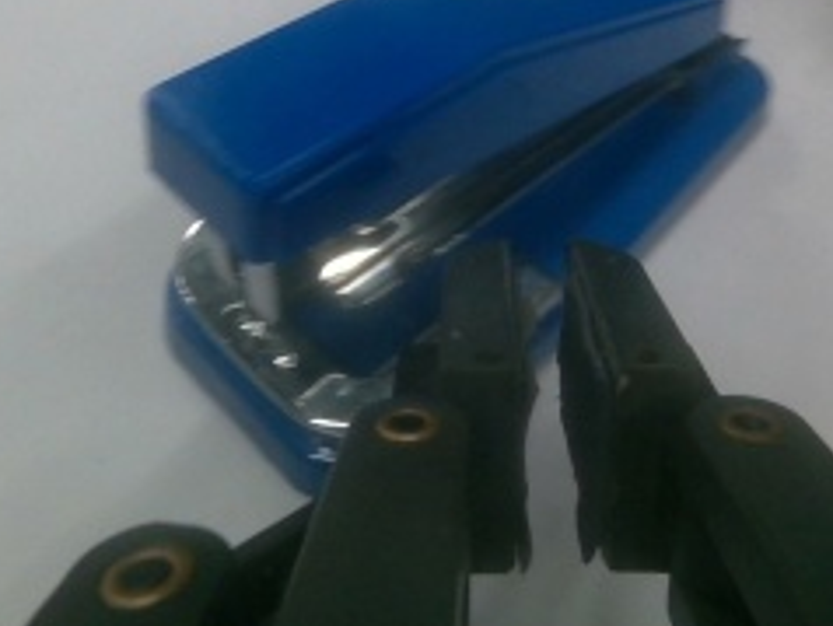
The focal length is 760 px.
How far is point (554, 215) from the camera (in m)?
0.132
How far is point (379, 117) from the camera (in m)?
0.090
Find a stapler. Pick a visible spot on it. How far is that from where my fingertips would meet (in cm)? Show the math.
Where the fingertips would meet: pixel (527, 309), depth ≈ 11.4 cm
Stapler: pixel (505, 99), depth ≈ 10.8 cm
Forward = object depth - fingertip depth = 10.8 - 11.4 = -0.6 cm
Right of the fingertips ≈ -0.4 cm
Down from the fingertips ≈ -3.0 cm
Distance = sqrt(forward^2 + right^2 + down^2) = sqrt((-0.6)^2 + (-0.4)^2 + (-3.0)^2) = 3.1 cm
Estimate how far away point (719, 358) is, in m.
0.139
